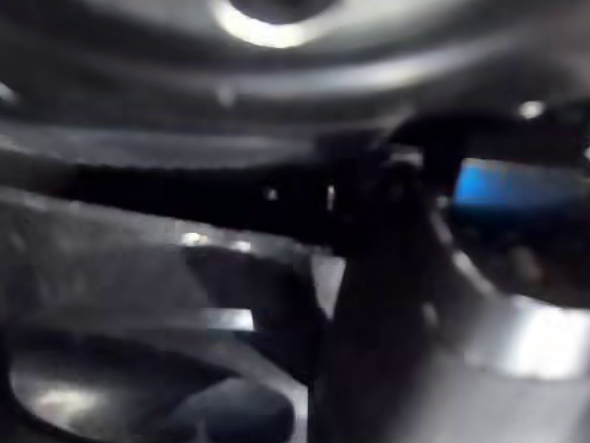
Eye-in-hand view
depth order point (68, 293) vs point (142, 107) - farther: point (68, 293)
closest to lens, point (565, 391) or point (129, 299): point (565, 391)
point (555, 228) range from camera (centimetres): 4.5
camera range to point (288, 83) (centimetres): 4.5
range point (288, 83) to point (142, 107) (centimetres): 1.7
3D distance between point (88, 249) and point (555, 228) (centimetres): 9.1
